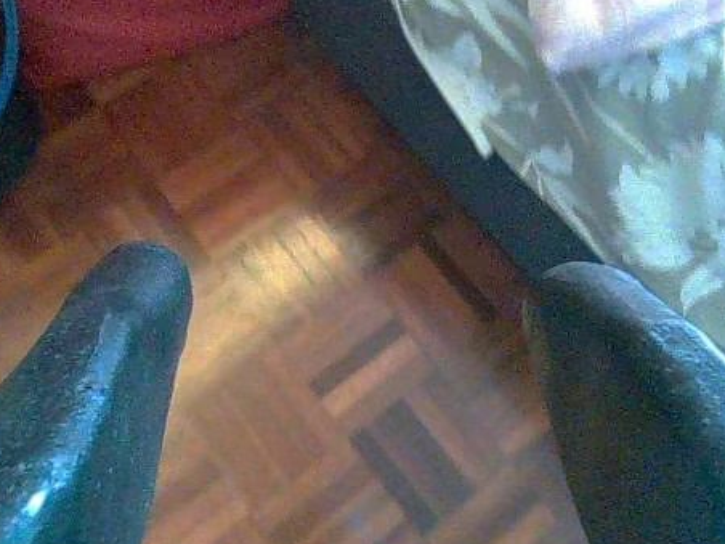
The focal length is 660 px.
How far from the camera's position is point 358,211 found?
2.528ft

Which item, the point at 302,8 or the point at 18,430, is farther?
the point at 302,8

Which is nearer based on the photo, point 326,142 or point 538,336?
point 538,336

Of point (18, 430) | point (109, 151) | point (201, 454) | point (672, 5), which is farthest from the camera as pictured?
point (109, 151)

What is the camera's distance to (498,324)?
747mm

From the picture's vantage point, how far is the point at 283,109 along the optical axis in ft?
2.627

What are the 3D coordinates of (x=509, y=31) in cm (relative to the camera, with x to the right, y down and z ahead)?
(11.3, -18.8, 50.7)

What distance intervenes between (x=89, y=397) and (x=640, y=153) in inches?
18.57

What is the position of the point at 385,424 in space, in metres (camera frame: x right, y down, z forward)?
(0.023, 0.165, 0.708)

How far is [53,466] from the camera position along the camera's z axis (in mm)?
55

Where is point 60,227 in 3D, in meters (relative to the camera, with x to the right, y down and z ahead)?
(-0.359, -0.053, 0.735)

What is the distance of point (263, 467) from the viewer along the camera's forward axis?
68.4 cm

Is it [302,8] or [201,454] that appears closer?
[201,454]

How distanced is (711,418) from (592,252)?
0.542m

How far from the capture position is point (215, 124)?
2.587 ft

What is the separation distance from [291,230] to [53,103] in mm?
346

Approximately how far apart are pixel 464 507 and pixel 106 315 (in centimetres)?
68.3

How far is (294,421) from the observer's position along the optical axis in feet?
2.294

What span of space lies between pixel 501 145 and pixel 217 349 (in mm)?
371

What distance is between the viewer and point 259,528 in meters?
0.668

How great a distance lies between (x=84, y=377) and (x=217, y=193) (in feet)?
2.375

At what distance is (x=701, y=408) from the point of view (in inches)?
2.64

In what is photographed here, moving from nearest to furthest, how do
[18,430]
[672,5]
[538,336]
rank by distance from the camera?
[18,430] < [538,336] < [672,5]
